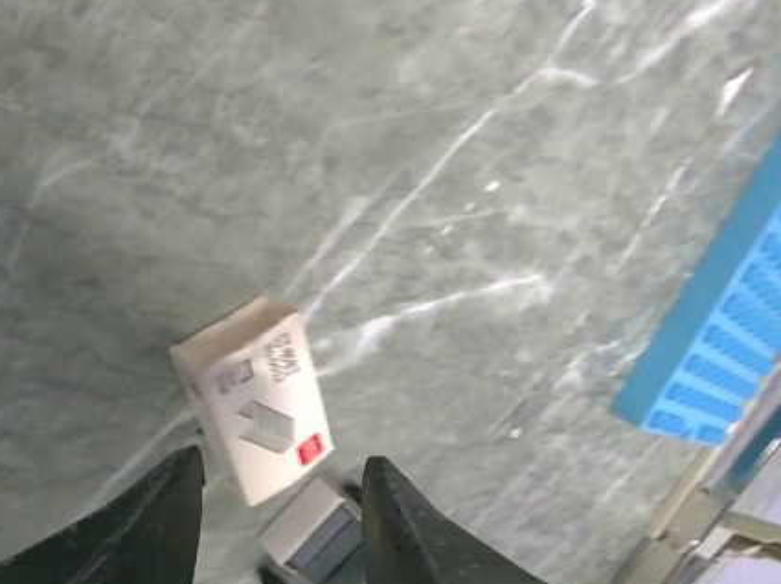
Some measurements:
(1) Give the distance from the end effector fingertips to the box seen at (245, 368). Measure in centimeters. Number only.
Solution: 3.7
